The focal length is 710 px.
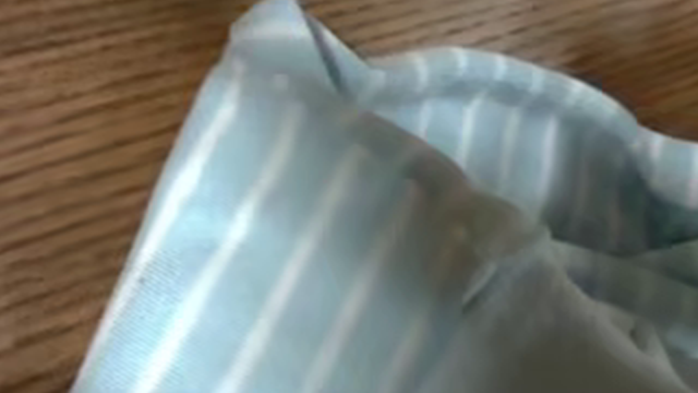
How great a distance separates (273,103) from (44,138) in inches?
1.40

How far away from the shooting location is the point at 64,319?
0.362 feet

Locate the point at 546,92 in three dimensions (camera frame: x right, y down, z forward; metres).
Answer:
(0.040, -0.021, 0.140)

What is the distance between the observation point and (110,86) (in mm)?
116

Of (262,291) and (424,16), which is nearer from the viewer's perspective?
(262,291)

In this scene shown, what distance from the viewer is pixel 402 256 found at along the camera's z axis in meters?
0.099

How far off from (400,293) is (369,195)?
0.014m

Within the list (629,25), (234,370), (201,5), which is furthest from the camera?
(629,25)

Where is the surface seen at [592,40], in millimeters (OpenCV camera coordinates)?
(55, -36, 156)

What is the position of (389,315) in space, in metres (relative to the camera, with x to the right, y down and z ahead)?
(0.006, 0.016, 0.098)

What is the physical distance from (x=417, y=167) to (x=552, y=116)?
0.178 feet

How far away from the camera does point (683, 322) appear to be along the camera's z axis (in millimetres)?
142

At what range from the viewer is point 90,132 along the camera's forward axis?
0.374ft

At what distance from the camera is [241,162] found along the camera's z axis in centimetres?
10.0

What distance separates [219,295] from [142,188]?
0.027 meters

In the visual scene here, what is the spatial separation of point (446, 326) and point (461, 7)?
0.237 ft

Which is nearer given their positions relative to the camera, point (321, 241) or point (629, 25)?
point (321, 241)

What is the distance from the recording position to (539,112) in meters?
0.141

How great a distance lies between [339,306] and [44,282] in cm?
4.4

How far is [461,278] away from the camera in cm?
9.8

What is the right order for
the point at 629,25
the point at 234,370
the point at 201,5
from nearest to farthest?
the point at 234,370 < the point at 201,5 < the point at 629,25

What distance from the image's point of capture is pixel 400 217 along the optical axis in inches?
3.90

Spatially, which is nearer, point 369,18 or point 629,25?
point 369,18
